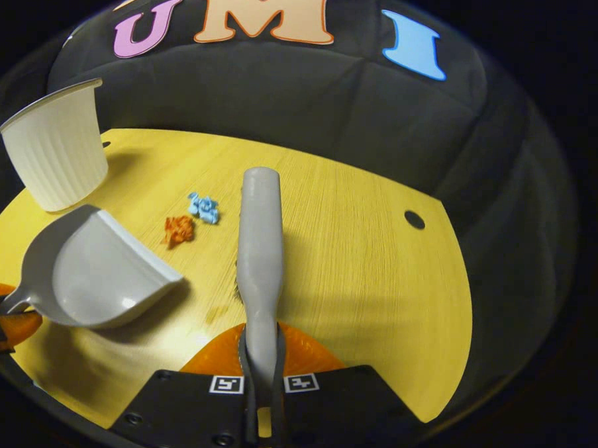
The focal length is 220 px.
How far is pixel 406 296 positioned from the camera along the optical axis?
24.8 cm

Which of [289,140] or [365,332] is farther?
[289,140]

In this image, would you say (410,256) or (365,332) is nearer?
(365,332)

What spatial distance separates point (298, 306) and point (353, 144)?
409mm

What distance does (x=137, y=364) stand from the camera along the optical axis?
11.3 centimetres

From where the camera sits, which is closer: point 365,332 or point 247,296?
point 247,296

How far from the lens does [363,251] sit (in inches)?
11.15

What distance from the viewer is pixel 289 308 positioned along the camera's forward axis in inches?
8.01

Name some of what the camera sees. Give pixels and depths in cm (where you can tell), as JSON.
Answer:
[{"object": "dustpan", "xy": [101, 270]}, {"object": "bin", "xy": [55, 147]}, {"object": "grey broom", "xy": [259, 253], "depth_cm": 12.1}]

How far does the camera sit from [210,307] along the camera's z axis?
18.2 centimetres

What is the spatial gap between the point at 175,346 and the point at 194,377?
5.11 inches

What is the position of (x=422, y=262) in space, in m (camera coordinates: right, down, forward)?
(0.205, 0.067, 0.302)

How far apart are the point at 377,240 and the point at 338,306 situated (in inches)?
5.43

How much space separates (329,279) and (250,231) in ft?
0.48

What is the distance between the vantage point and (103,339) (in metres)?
0.11

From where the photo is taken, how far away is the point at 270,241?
12.7cm

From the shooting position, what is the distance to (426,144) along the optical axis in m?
0.40

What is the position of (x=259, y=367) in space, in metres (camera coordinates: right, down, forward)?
(-0.016, 0.082, 0.083)
